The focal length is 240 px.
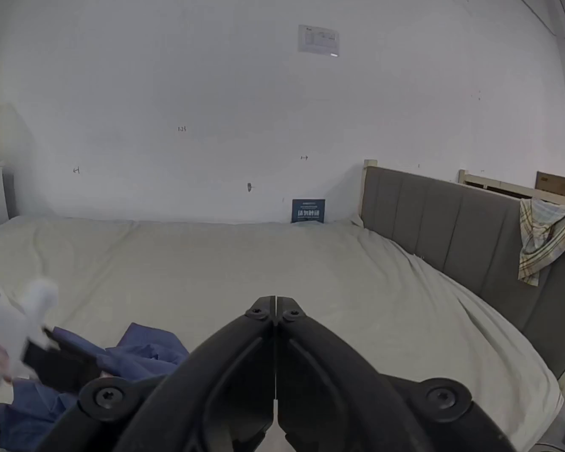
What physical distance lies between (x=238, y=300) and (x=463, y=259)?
611mm

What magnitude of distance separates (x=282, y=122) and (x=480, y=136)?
1534mm

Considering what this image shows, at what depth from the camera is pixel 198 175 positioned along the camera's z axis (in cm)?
111.1

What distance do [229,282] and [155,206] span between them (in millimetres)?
723

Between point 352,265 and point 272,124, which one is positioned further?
point 272,124

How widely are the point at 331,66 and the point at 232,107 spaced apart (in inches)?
22.13

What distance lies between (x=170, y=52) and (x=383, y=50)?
1.171 metres

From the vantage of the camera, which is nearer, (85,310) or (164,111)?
(85,310)

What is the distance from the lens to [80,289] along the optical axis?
0.489 metres

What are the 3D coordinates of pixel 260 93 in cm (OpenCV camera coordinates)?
(-10.5, -63.6, 103.8)

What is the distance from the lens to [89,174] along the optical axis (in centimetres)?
99.5

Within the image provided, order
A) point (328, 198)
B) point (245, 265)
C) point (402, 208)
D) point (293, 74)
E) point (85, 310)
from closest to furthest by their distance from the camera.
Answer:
1. point (85, 310)
2. point (245, 265)
3. point (402, 208)
4. point (293, 74)
5. point (328, 198)

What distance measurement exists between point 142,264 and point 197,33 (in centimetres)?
108.6

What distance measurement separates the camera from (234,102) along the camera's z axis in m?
1.033

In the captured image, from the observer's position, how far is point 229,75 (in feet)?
3.229

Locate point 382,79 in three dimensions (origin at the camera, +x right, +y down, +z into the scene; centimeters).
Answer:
(57.0, -80.1, 110.7)

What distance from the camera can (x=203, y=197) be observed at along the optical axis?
1149 mm

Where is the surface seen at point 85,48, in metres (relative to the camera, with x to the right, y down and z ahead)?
(-1.086, -0.931, 0.758)

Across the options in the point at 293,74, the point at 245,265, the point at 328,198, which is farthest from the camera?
the point at 328,198

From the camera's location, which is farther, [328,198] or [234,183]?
[328,198]

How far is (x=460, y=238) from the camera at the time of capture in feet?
1.835

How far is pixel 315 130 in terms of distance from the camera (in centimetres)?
114.2

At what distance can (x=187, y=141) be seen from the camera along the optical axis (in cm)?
105.1
